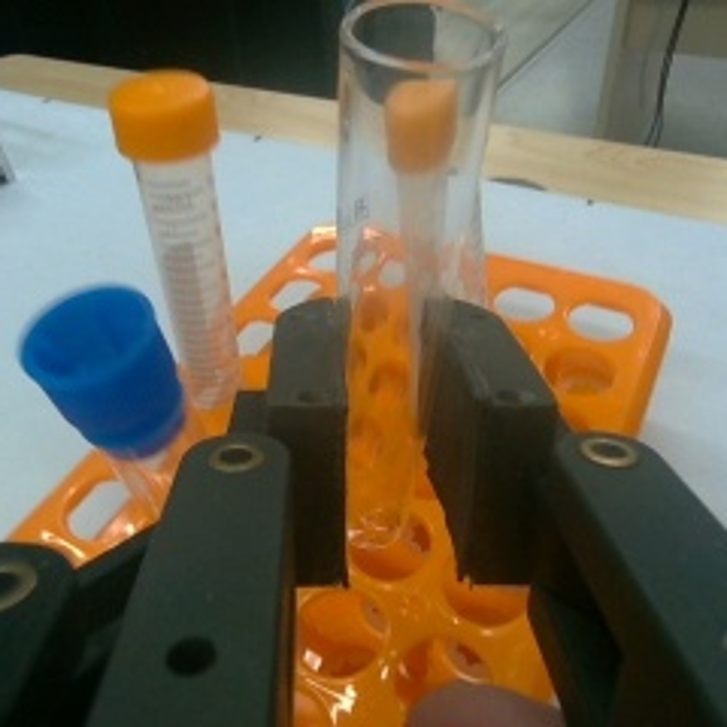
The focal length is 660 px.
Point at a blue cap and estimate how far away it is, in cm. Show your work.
Position in the image: (98, 358)
Edges: (58, 303), (170, 434)
Apparent size = sqrt((170 - 58)^2 + (434 - 303)^2) = 172 px
True size ≈ 2.1 cm
Distance from the camera = focal length * true size / apparent size = 660 * 2.1 / 172 = 8.1 cm
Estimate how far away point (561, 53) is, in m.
2.23
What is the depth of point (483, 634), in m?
0.13
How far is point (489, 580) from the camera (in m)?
0.09
